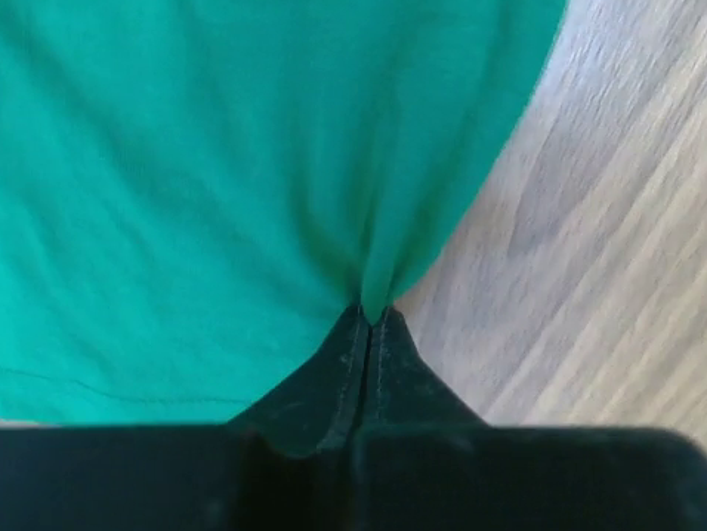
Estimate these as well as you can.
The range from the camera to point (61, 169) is 13.6 cm.
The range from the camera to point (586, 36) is 10.5 cm.
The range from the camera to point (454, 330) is 15.0 cm.
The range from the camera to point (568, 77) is 11.0 cm.
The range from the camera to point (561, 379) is 15.7 cm.
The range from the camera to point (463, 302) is 14.5 cm.
